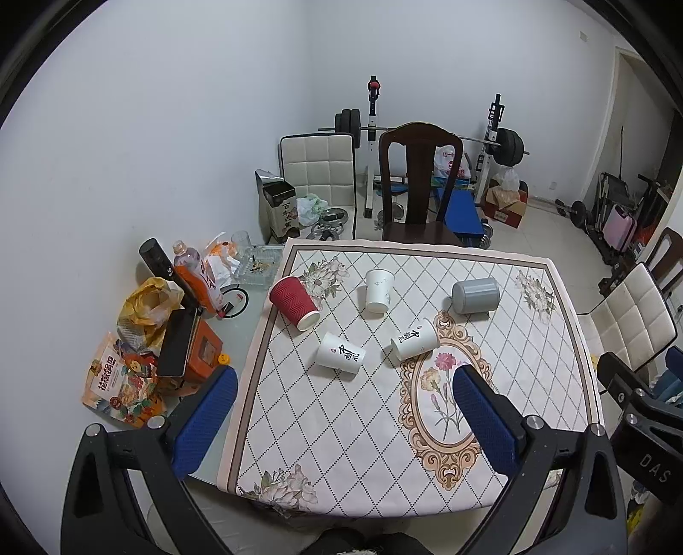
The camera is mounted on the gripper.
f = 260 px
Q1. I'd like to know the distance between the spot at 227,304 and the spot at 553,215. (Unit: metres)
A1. 3.061 m

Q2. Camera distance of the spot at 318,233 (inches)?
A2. 49.5 in

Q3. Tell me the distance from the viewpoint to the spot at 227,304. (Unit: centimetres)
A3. 64.0 cm

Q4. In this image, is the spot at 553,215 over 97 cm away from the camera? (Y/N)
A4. Y

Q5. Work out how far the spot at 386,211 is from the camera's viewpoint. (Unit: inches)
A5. 51.0 in

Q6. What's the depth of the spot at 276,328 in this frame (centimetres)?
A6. 59.5 cm

